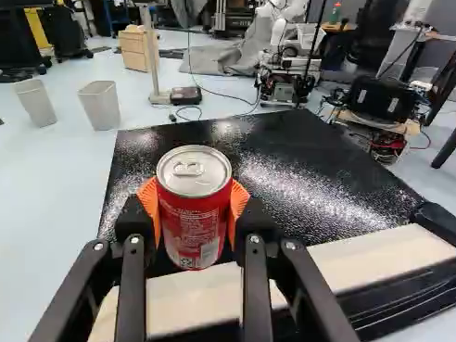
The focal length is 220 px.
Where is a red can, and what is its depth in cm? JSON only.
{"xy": [194, 218], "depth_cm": 15.9}
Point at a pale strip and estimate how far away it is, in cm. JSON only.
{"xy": [365, 266], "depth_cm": 24.3}
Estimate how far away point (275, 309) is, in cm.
21.8
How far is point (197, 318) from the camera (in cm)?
21.1
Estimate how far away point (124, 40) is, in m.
3.240
